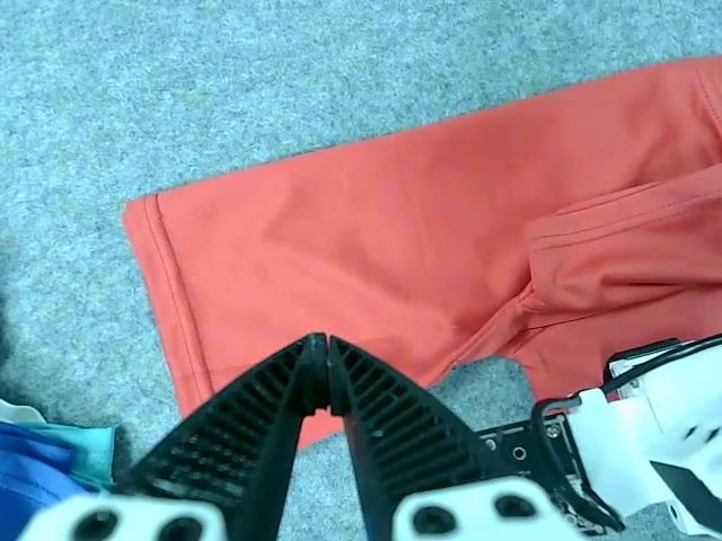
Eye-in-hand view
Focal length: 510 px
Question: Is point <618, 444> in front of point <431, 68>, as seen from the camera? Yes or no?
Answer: yes

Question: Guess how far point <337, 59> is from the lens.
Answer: approx. 0.306 m

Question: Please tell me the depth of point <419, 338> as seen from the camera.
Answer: approx. 0.286 m

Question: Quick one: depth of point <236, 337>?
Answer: approx. 0.295 m

